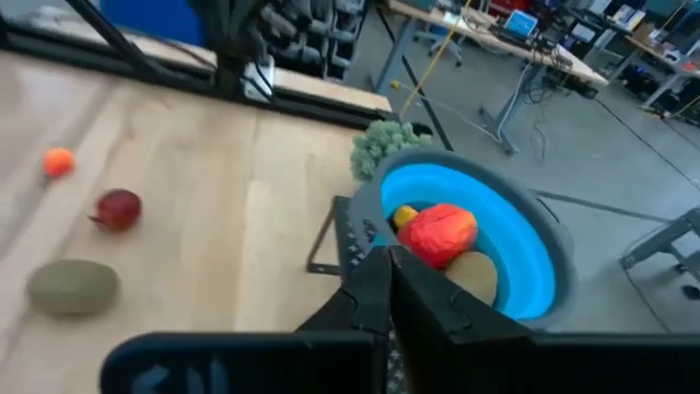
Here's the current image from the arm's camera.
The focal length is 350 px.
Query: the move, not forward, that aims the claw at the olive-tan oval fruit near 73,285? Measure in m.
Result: 0.274 left / 0.135 down
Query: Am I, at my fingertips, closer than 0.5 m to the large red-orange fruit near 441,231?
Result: yep
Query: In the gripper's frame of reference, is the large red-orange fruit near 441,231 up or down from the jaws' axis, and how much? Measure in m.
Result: 0.085 down
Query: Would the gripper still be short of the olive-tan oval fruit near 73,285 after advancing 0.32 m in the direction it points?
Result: nope
